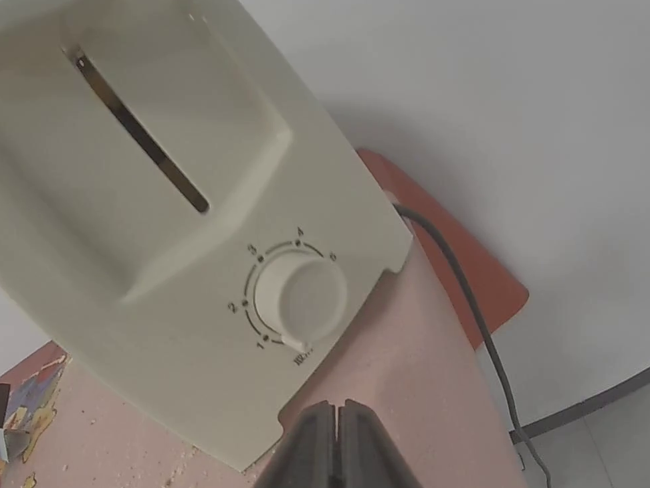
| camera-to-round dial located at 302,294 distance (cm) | 10.9 |
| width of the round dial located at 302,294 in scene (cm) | 3.3 |
